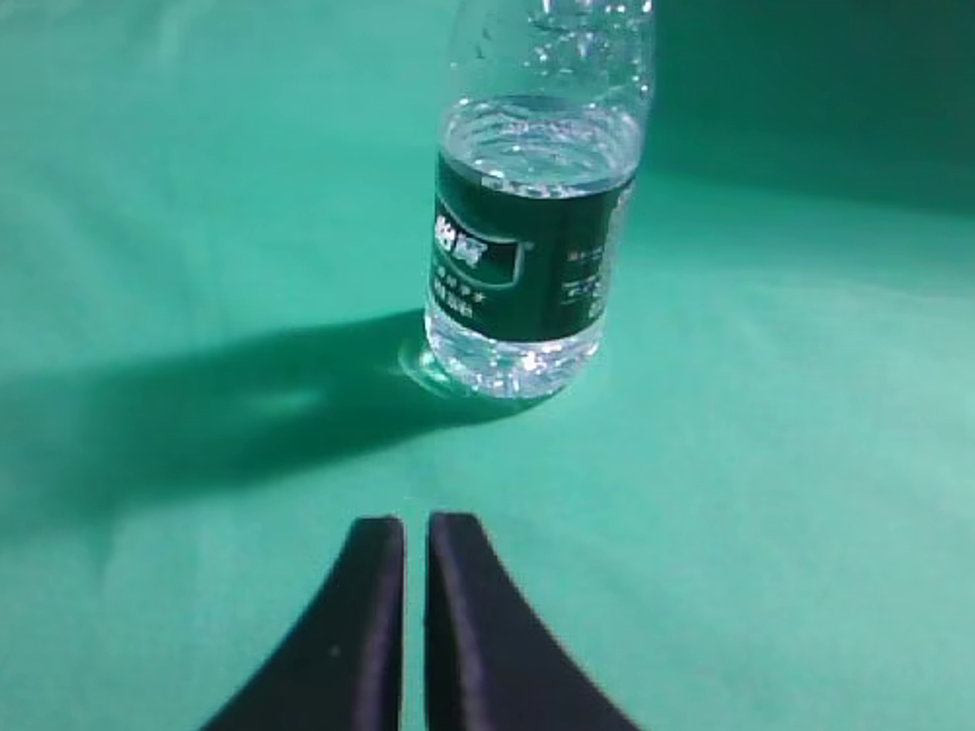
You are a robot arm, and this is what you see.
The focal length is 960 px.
Relative to where the jaws point in the wrist view, the bottle at (552, 38) is 6 cm up.
In the gripper's forward direction, the gap from the tips to the bottle at (552, 38) measures 16 cm.
The lateral correction needed for the bottle at (552, 38) is to the right.
